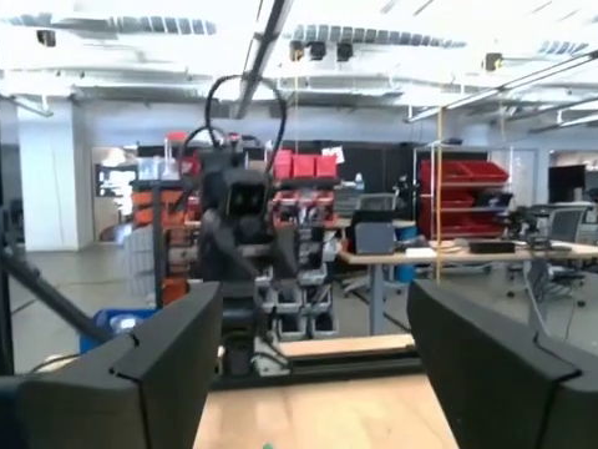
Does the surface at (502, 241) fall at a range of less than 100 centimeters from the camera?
No.
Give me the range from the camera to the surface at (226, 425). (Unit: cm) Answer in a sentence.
From the viewpoint of this photo, the surface at (226, 425) is 53.7 centimeters away.
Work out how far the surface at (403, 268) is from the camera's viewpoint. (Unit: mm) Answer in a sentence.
The depth of the surface at (403, 268) is 4584 millimeters.
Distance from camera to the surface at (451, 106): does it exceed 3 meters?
Yes.
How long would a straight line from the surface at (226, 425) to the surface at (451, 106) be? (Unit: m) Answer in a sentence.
The actual distance between the surface at (226, 425) and the surface at (451, 106) is close to 5.506 meters.
